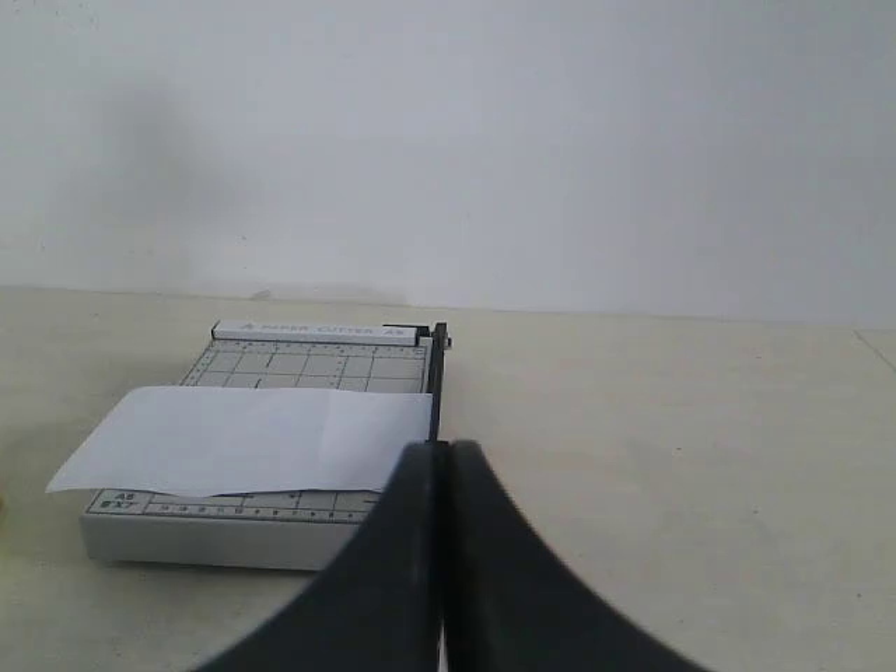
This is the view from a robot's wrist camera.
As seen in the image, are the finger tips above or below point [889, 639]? Above
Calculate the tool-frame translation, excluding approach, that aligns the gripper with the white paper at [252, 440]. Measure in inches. Left 5 in / down 6 in
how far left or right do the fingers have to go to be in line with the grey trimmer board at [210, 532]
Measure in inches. Left 5 in
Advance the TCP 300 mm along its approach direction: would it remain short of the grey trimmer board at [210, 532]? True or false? False
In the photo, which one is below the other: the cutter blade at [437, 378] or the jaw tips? The jaw tips
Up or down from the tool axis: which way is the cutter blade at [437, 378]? Down
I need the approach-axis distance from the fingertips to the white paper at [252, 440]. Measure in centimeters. About 28 cm
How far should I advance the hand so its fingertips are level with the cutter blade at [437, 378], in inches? About 14 in
